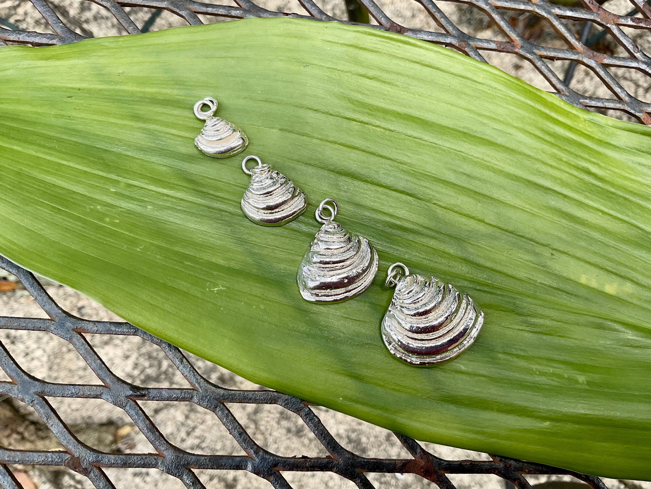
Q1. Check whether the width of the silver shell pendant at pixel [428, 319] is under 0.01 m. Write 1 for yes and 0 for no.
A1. 0

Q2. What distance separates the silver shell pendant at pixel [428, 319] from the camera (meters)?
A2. about 0.152 m

